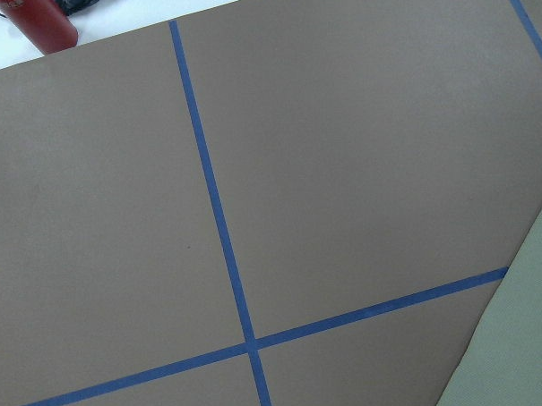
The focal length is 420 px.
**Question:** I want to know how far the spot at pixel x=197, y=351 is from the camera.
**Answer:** 408 mm

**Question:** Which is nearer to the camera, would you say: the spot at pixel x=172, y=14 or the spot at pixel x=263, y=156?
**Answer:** The spot at pixel x=263, y=156

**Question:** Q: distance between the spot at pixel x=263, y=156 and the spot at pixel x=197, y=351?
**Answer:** 213 mm

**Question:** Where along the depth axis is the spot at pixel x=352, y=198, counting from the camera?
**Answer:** 439 mm

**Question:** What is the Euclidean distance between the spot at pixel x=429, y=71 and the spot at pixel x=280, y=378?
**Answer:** 368 mm

